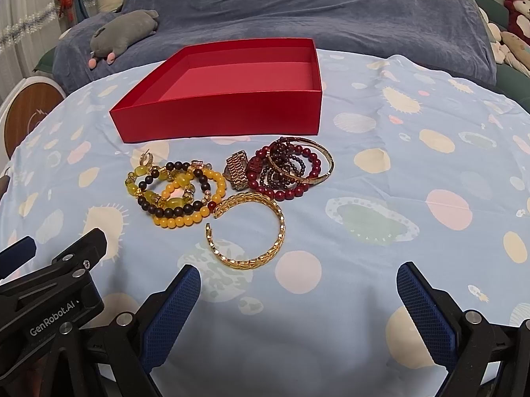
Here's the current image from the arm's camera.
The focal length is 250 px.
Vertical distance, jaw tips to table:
2.3 centimetres.
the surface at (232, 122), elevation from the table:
1.6 centimetres.
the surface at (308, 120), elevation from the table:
1.8 centimetres.
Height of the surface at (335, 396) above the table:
0.0 centimetres.
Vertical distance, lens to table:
14.6 centimetres.
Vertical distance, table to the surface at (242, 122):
1.5 centimetres.
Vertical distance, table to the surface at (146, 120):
2.9 centimetres.
